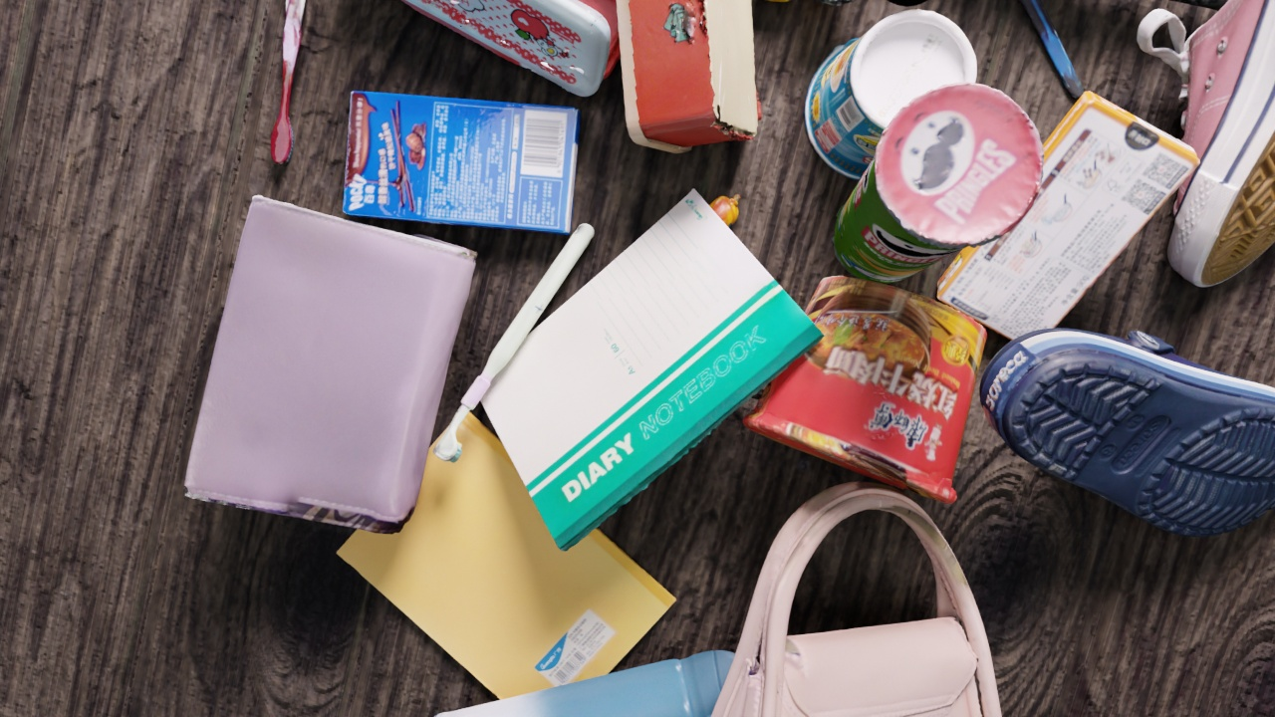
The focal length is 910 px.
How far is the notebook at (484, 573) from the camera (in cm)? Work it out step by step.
Endpoints: (428, 451), (638, 641)
True size ≈ 20.5 cm
Apparent size = sqrt((638 - 428)^2 + (641 - 451)^2) = 283 px
Depth = focal length * true size / apparent size = 910 * 20.5 / 283 = 65.9 cm
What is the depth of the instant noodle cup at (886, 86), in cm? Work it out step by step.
Endpoints: (813, 149), (959, 27)
True size ≈ 11.9 cm
Apparent size = sqrt((959 - 813)^2 + (149 - 27)^2) = 190 px
Depth = focal length * true size / apparent size = 910 * 11.9 / 190 = 57.0 cm
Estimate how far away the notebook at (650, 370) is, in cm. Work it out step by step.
Endpoints: (518, 475), (762, 265)
True size ≈ 20.9 cm
Apparent size = sqrt((762 - 518)^2 + (475 - 265)^2) = 322 px
Depth = focal length * true size / apparent size = 910 * 20.9 / 322 = 59.1 cm
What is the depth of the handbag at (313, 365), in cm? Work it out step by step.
Endpoints: (368, 224), (295, 518)
True size ≈ 20.3 cm
Apparent size = sqrt((368 - 295)^2 + (518 - 224)^2) = 303 px
Depth = focal length * true size / apparent size = 910 * 20.3 / 303 = 61.0 cm
